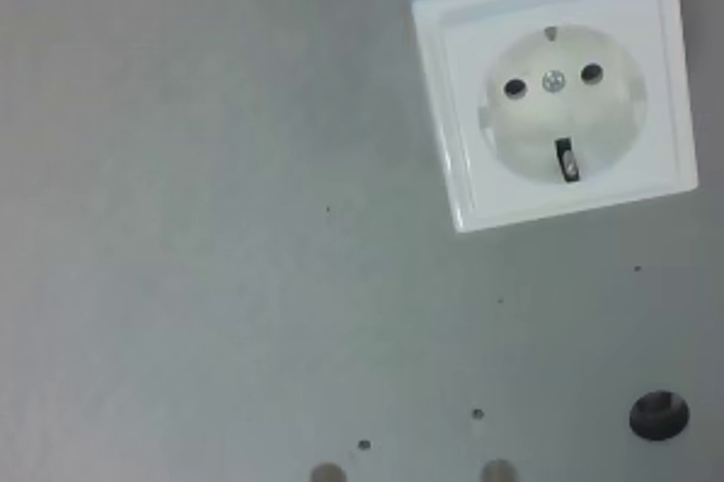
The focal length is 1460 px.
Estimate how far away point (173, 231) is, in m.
0.413
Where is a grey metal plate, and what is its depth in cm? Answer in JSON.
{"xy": [27, 224], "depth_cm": 41.1}
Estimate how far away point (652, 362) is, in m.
0.437
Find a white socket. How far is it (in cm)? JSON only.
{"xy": [550, 18], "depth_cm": 33.5}
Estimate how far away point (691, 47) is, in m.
0.392
